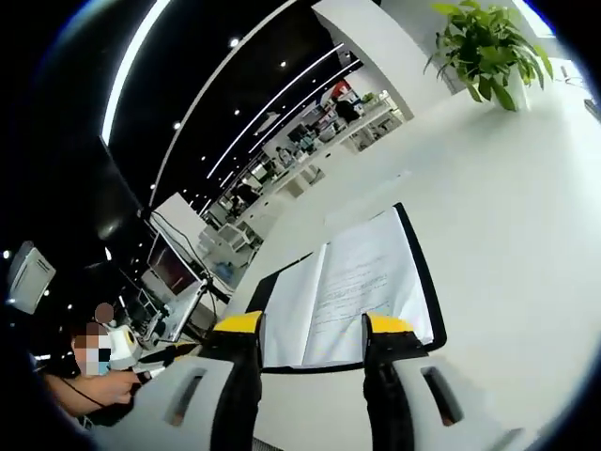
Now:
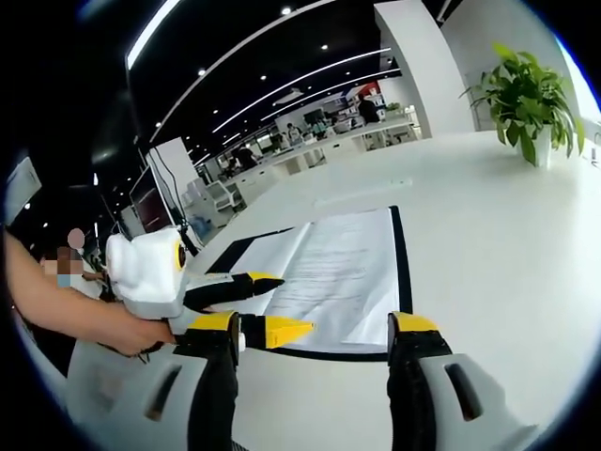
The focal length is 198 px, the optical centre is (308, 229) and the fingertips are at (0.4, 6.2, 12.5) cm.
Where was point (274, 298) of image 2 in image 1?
[313, 324]
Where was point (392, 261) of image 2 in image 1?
[410, 260]
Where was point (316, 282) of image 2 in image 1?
[346, 299]
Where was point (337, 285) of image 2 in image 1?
[365, 297]
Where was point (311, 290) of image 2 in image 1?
[343, 309]
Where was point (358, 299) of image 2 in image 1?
[386, 305]
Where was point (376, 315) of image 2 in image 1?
[406, 315]
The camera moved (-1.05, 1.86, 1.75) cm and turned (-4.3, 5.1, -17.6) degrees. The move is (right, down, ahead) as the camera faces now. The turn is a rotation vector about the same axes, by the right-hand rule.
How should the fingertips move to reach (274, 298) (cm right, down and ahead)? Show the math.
Same point in image 1: (313, 324)
Lens distortion: small
With the camera's turn undone = (313, 324) rotated by (4.3, -5.1, 17.6) degrees = (270, 302)
Disparity in x = 270 - 274 = -4 px, too small to triangulate
Depth by eye ≈ 28.6 cm
Right of the camera ≈ -5.2 cm
Down from the camera ≈ 10.5 cm
Offset = (right, down, depth) - fingertips = (-5.2, 10.5, 28.6) - (0.4, 6.2, 12.5) = (-5.6, 4.3, 16.1) cm
Is that point where the fingertips would close? no
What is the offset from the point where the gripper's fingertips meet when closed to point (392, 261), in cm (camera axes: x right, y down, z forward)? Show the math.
Same point in image 1: (410, 260)
Lens distortion: too large to triangulate
Depth by eye ≈ 25.6 cm
Right of the camera ≈ 11.7 cm
Down from the camera ≈ 4.5 cm
Offset = (right, down, depth) - fingertips = (11.7, 4.5, 25.6) - (0.4, 6.2, 12.5) = (11.3, -1.7, 13.1) cm
Is that point where the fingertips would close? no
